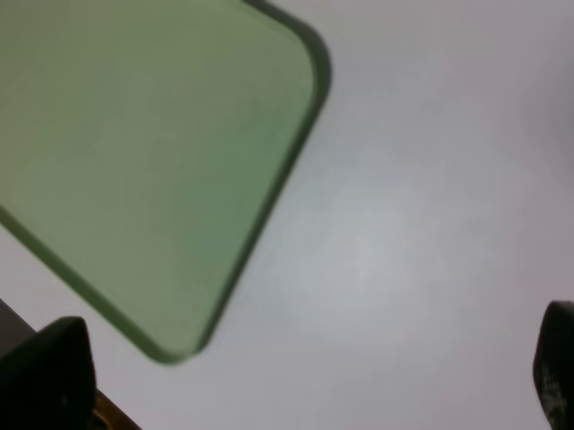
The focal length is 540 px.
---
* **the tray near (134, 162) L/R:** left
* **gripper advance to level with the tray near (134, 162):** 0.30m
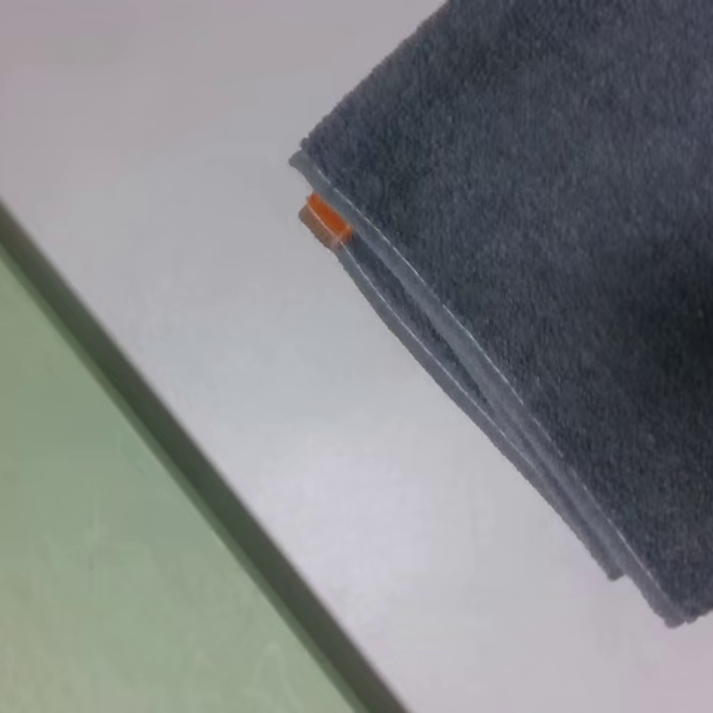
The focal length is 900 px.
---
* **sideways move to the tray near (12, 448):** left by 0.12m
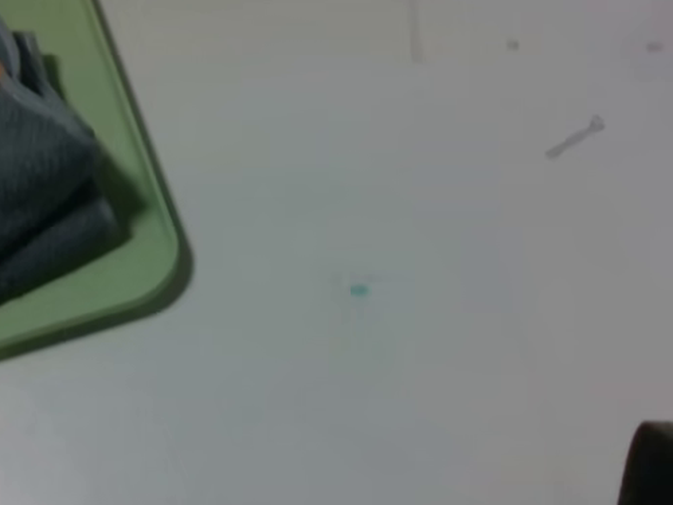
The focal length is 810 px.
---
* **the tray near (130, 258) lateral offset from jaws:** left by 0.07m
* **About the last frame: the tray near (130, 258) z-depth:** 0.43m
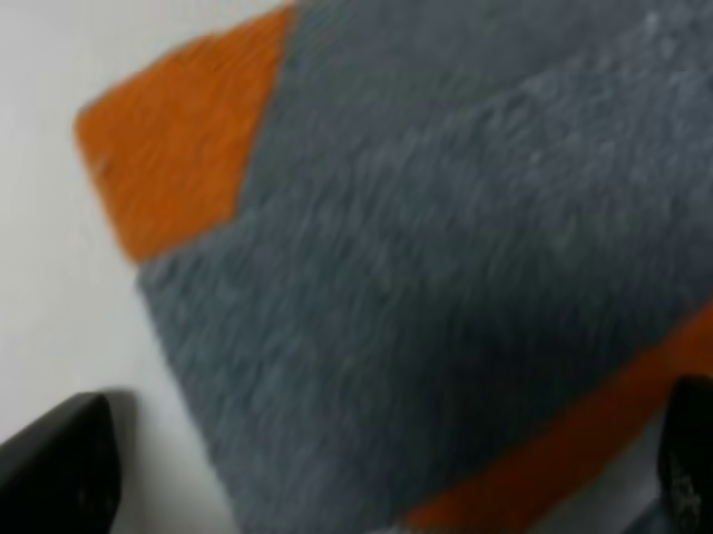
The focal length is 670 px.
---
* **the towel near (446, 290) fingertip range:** 0.03m
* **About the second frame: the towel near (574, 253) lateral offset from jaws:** right by 0.07m
